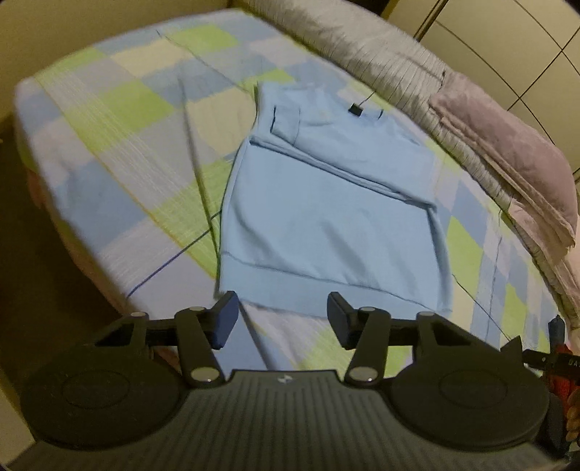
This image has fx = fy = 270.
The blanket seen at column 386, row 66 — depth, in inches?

26.4 inches.

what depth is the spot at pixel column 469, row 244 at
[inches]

The camera is 22.3 inches from the spot at pixel column 469, row 244.

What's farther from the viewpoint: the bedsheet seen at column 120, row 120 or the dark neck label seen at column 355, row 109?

Looks like the dark neck label.

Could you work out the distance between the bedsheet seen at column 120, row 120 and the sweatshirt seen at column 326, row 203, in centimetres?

roughly 39.2 centimetres

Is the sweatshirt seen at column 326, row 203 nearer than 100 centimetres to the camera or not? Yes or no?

Yes

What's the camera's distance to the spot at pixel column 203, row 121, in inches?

Roughly 17.4 inches.

